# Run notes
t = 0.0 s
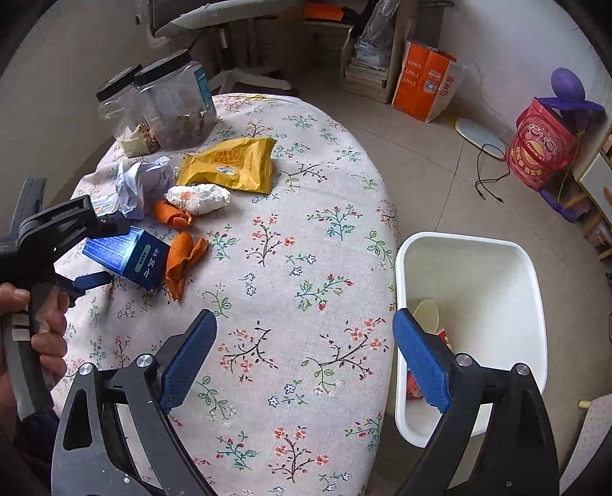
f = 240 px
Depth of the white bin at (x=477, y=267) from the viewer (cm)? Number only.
26.5

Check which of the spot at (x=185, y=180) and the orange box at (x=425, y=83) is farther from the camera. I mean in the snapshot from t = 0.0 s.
orange box at (x=425, y=83)

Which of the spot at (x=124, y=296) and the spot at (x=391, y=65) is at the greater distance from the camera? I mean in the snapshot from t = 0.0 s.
spot at (x=391, y=65)

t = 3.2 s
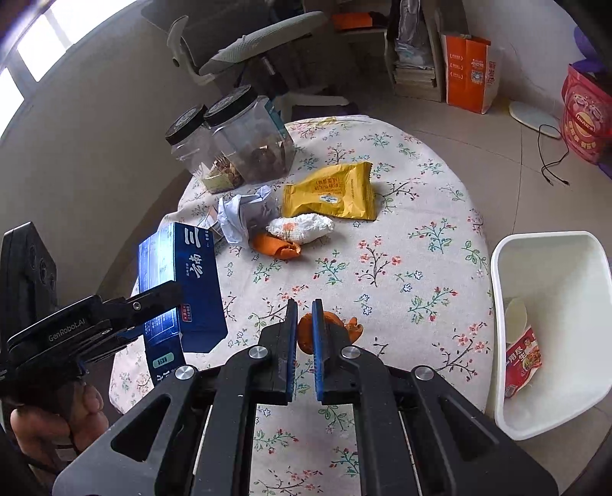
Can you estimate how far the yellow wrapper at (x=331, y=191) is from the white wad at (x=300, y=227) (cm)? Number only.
7.0

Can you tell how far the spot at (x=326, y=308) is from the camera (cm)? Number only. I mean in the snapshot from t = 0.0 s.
20.7

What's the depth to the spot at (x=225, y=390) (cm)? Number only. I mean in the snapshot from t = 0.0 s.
17.3

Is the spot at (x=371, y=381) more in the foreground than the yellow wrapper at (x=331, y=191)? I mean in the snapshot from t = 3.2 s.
Yes

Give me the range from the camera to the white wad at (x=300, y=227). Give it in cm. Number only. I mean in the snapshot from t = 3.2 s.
28.5

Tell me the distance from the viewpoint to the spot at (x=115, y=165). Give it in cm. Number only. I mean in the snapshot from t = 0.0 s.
30.5

